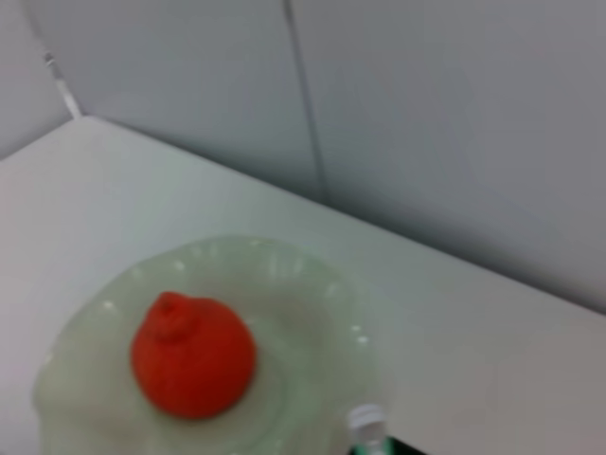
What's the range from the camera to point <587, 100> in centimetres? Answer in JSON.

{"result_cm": 35.0}

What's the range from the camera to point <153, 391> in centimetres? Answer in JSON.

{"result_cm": 36.9}

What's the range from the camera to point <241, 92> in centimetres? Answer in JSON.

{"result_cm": 57.1}

